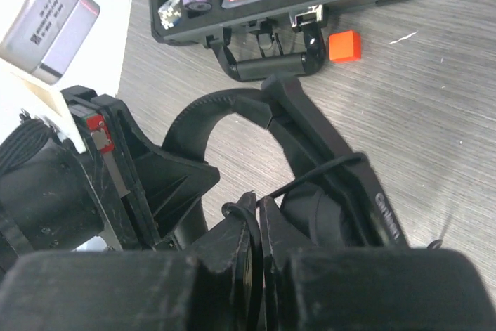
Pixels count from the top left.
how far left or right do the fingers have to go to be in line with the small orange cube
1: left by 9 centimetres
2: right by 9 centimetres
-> 2
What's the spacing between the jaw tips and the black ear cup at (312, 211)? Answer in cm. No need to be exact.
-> 3 centimetres.
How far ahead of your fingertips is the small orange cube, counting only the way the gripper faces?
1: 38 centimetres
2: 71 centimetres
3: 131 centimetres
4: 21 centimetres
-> 4
